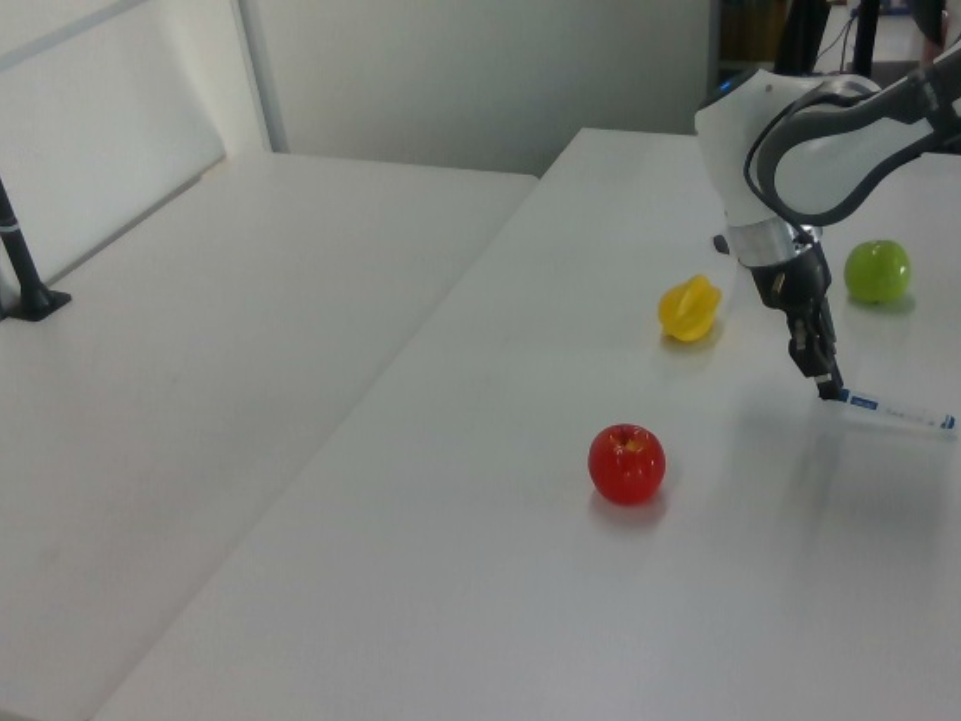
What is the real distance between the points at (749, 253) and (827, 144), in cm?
19.0
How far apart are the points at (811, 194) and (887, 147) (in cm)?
7.1
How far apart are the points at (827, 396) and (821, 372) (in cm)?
4.4
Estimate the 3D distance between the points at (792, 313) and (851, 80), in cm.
23.5
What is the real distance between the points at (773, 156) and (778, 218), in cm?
12.1
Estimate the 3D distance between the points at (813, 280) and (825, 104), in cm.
19.8
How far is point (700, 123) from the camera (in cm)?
102.4
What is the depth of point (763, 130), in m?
1.00
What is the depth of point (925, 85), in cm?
85.4
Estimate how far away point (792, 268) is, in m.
1.07
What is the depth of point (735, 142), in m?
1.01
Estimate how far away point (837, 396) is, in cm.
114.6
